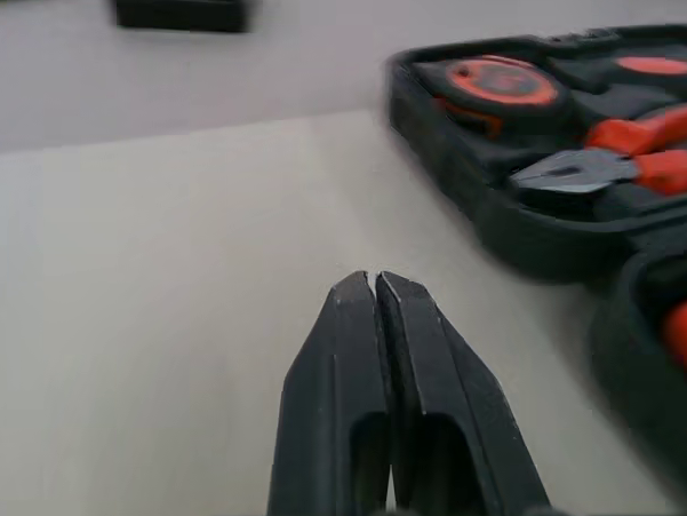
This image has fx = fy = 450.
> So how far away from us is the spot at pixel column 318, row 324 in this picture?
7.5cm
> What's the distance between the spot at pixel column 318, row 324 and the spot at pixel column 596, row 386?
10.5cm
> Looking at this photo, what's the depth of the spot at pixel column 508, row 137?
20.6cm
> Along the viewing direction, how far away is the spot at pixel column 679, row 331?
13.1cm
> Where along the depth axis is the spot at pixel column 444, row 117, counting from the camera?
20.5cm
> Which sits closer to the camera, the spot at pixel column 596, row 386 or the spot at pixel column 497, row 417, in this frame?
the spot at pixel column 497, row 417
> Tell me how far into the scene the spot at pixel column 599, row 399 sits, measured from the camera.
13.2cm
